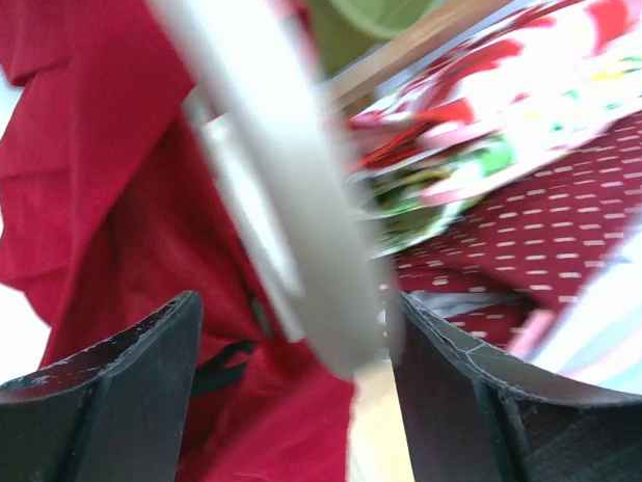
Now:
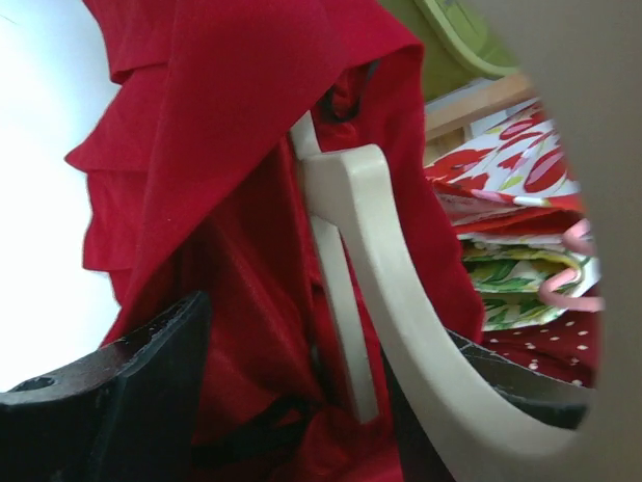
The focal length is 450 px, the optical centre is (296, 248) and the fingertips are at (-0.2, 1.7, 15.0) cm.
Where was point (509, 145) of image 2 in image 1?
[403, 98]
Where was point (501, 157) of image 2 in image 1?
[396, 107]
